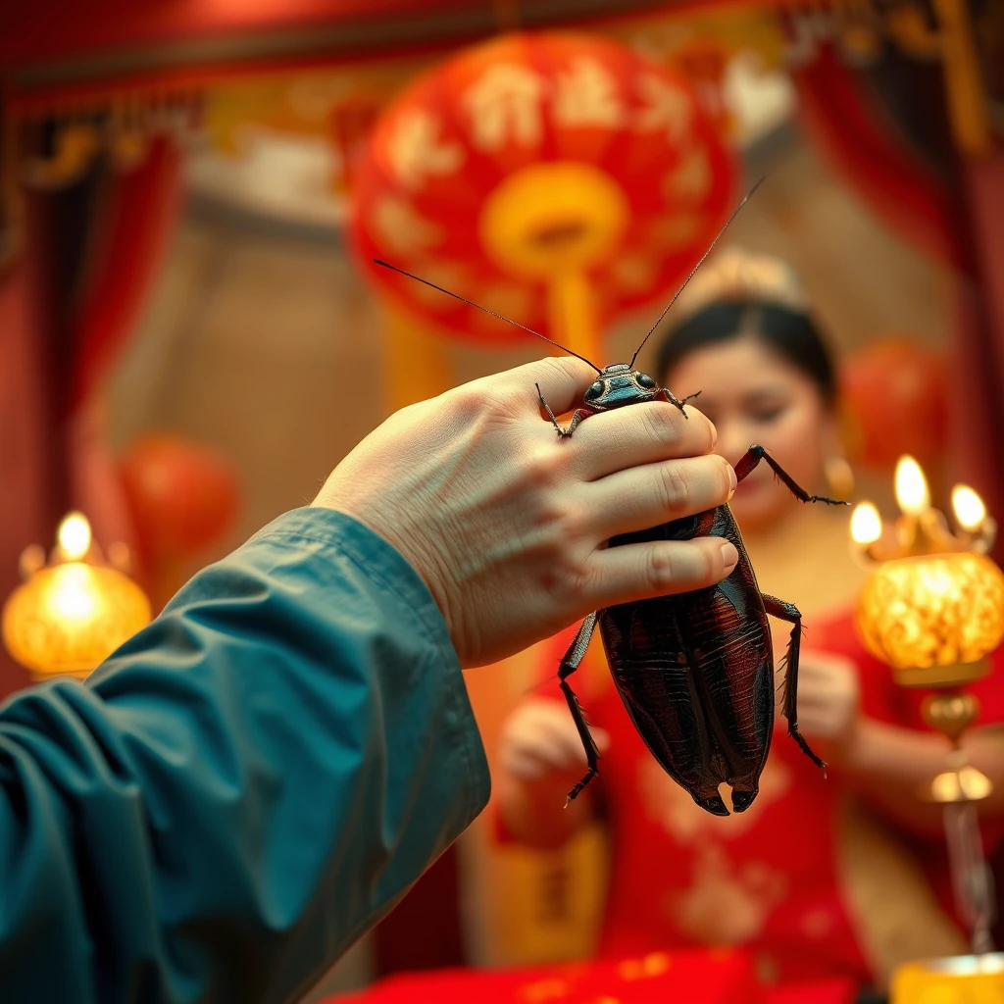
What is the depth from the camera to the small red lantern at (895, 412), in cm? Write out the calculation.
Opposite edges: (891, 339), (891, 468)
Real size parallel to the image plane ≈ 31.4 cm
Apparent size = 468 - 339 = 129 px
Focal length ≈ 1090 px
Distance from the camera = focal length * real size / apparent size = 1090 * 31.4 / 129 = 265.3 cm
